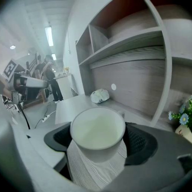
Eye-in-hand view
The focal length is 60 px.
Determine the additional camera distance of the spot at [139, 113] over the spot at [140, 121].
about 4.9 cm
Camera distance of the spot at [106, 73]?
about 43.3 cm
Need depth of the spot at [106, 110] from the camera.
about 9.0 cm
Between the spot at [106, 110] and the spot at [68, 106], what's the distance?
about 48.5 cm
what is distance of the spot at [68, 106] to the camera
about 48.8 cm
